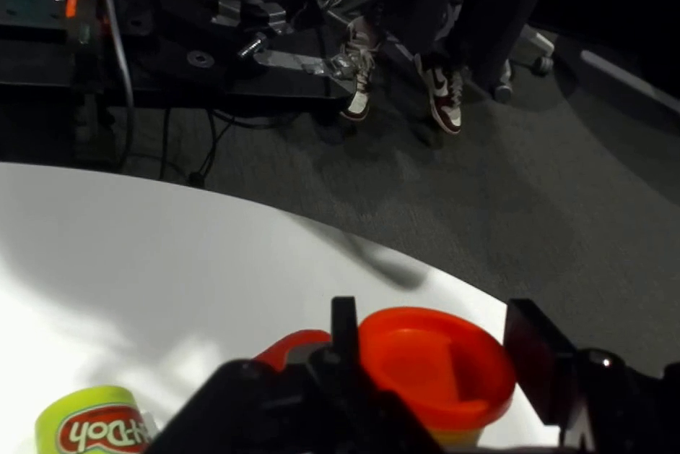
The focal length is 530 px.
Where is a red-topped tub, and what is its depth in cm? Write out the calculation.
Pixel: (432, 366)
Opposite edges: (380, 311), (497, 419)
Apparent size = √((497 − 380)² + (419 − 311)²) = 159 px
Real size ≈ 4.9 cm
Distance from the camera = focal length × real size / apparent size = 530 × 4.9 / 159 = 16.3 cm
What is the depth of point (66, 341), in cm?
24.7
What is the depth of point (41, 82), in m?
0.333
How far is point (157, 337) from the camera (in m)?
0.260
